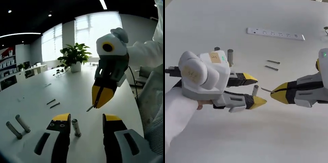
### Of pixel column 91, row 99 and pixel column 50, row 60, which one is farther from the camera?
pixel column 50, row 60

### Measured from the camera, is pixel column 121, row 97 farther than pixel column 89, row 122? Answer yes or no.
yes

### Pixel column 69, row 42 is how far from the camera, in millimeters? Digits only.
2617

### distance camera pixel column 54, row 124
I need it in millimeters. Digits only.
75

